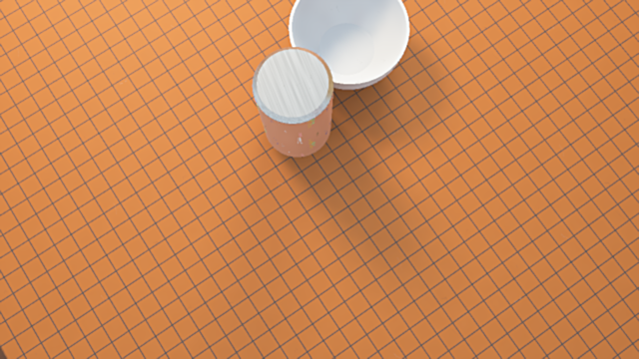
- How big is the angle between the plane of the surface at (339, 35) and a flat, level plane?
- 0°
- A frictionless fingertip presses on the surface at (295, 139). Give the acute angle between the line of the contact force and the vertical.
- 90°
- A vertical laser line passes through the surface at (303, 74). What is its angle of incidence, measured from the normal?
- 0°
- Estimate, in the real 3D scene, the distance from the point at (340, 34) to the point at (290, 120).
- 0.178 m
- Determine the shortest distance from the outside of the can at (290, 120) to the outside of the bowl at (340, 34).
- 0.005 m
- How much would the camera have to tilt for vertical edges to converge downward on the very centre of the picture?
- 12°
